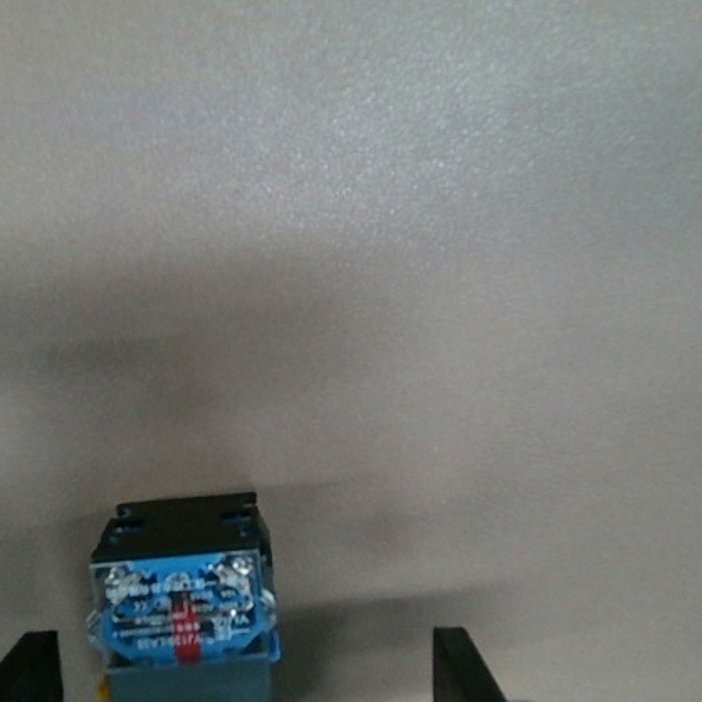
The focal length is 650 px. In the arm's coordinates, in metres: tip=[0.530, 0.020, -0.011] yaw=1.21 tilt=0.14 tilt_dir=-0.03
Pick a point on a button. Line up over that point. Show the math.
Button: pixel (182, 630)
Spot straight below the gripper: (246, 642)
Offset right in the image ≈ -0.012 m
Offset up in the image ≈ 0.025 m
Image right, in the arm's axes = (cos(yaw), sin(yaw)) = (cos(1.21), sin(1.21)) = (0.353, 0.936)
Image up, in the arm's axes = (-sin(yaw), cos(yaw)) = (-0.936, 0.353)
Move = offset right × image right + offset up × image up = -0.012 × (0.353, 0.936) + 0.025 × (-0.936, 0.353) = (-0.028, -0.002) m
New position = tip + move = (0.530, 0.020) + (-0.028, -0.002) = (0.502, 0.018) m
Length of the move = √((-0.028)² + (-0.002)²) = 0.028 m
Lined up to begin with (within 0.02 m)? 0.028 ≥ 0.02, so no
